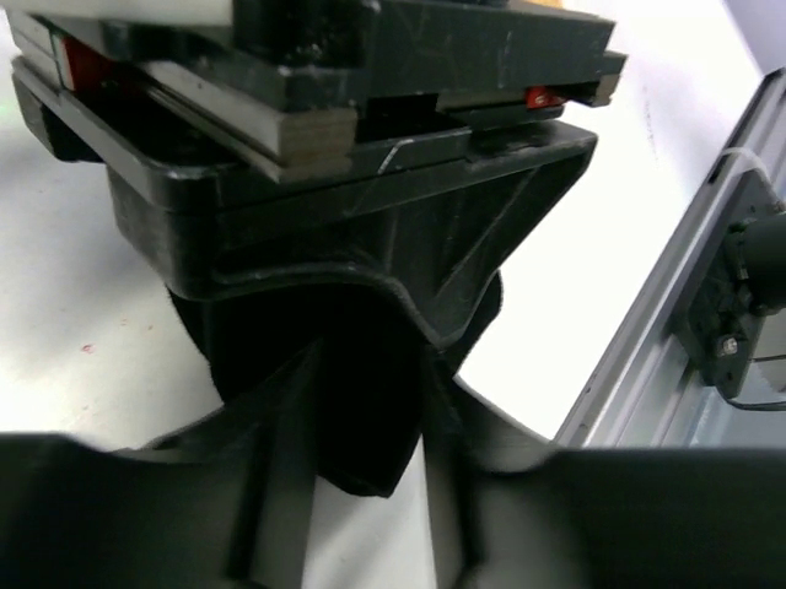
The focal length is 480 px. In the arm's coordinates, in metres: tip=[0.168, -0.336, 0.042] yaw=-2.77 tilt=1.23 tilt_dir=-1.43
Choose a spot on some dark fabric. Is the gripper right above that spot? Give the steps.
Dark fabric: at (355, 404)
Going straight down, the gripper lands at: (372, 354)
Gap right in the image ~ -0.002 m
Gap up in the image ~ -0.015 m
Image right, in the arm's axes = (cos(yaw), sin(yaw)) = (cos(-2.77), sin(-2.77)) = (-0.932, -0.363)
Image up, in the arm's axes = (-sin(yaw), cos(yaw)) = (0.363, -0.932)
Move = gap right * image right + gap up * image up = -0.002 * (-0.932, -0.363) + (-0.015) * (0.363, -0.932) = (-0.004, 0.015) m
Goal = tip + move = (0.168, -0.336) + (-0.004, 0.015) = (0.164, -0.321) m
Length of the move = sqrt((-0.004)**2 + 0.015**2) = 0.016 m
Lined up (within 0.02 m)? 0.016 < 0.02, so yes
